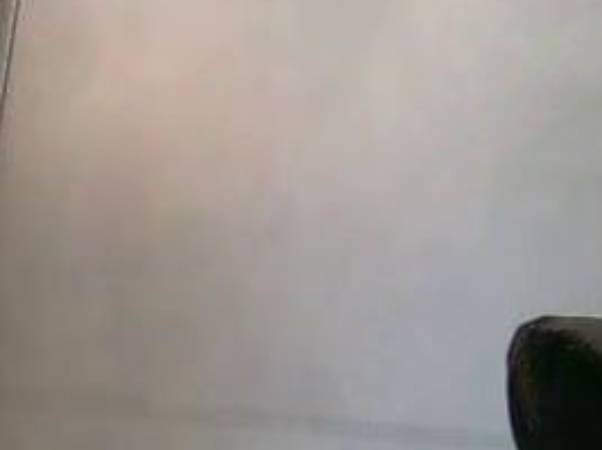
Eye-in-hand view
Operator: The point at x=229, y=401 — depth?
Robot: roughly 71.7 cm
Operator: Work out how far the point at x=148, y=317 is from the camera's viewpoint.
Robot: roughly 73.9 cm
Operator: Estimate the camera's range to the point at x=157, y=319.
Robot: roughly 74.0 cm
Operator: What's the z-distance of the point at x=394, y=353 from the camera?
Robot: roughly 75.3 cm
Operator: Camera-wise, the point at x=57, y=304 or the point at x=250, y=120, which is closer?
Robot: the point at x=57, y=304
